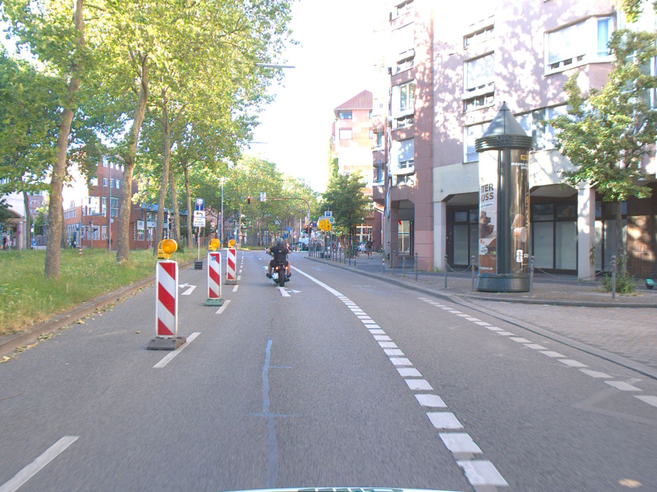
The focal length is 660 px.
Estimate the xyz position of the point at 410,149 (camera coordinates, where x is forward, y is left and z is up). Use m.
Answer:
(32.81, -4.06, 4.57)

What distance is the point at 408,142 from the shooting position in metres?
33.0

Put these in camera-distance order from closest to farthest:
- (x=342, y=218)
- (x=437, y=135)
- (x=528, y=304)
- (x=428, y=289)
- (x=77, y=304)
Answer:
(x=77, y=304) < (x=528, y=304) < (x=428, y=289) < (x=437, y=135) < (x=342, y=218)

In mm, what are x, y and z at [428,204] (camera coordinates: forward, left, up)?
(31413, -4710, 1870)

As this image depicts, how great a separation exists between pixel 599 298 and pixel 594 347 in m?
6.97

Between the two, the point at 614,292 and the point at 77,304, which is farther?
the point at 614,292

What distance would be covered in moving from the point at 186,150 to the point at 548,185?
31.5m

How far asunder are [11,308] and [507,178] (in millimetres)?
14058

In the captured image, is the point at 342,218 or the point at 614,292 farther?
the point at 342,218

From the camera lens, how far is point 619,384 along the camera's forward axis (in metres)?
7.57

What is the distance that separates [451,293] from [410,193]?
13.6 m

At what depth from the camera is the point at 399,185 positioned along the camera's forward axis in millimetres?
33518

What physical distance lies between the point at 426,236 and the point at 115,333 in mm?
22262

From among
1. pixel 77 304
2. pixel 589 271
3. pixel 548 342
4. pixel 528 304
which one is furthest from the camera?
pixel 589 271

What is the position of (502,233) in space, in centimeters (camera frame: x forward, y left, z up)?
(1934, -505, 35)

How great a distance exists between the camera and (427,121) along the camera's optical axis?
103 ft

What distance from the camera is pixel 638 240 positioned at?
24.8 meters

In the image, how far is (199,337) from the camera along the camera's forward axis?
10.6 metres

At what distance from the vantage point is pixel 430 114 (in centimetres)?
3122

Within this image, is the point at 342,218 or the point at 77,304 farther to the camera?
the point at 342,218

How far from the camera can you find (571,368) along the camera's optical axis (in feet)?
28.0

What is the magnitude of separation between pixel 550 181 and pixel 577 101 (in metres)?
5.78

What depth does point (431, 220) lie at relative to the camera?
31.2 metres
